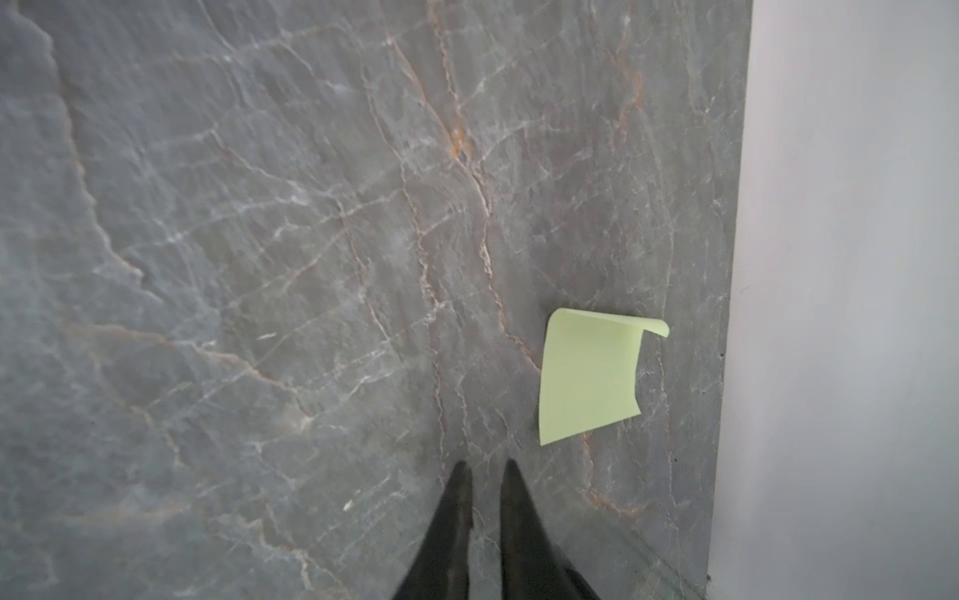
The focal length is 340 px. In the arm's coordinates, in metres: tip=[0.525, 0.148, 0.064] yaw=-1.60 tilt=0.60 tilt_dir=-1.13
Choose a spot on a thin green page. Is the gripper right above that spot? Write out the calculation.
Thin green page: pixel (591, 353)
Going straight down, the gripper lands at: (421, 404)
Offset right in the image ≈ 0.096 m
Offset up in the image ≈ 0.003 m
Image right, in the arm's axes = (cos(yaw), sin(yaw)) = (cos(-1.60), sin(-1.60)) = (-0.029, -1.000)
Image up, in the arm's axes = (-sin(yaw), cos(yaw)) = (1.000, -0.029)
Move = offset right × image right + offset up × image up = 0.096 × (-0.029, -1.000) + 0.003 × (1.000, -0.029) = (0.000, -0.096) m
New position = tip + move = (0.525, 0.148) + (0.000, -0.096) = (0.525, 0.052) m
Length of the move = √(0.000² + (-0.096)²) = 0.096 m
Lined up (within 0.02 m)? 0.096 ≥ 0.02, so no
